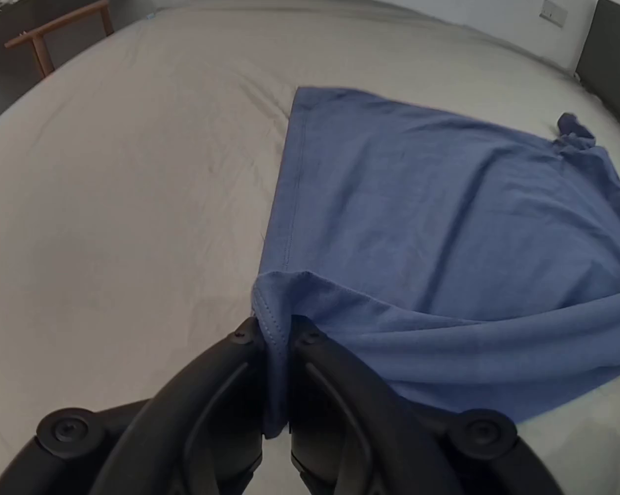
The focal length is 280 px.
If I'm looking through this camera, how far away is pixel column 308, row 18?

around 59.3 centimetres

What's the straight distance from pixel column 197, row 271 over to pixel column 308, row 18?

around 76.1 centimetres

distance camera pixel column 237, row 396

around 7.6 centimetres

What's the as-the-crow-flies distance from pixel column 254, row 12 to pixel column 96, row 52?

around 48.3 centimetres

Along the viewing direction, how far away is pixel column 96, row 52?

around 44.5 centimetres

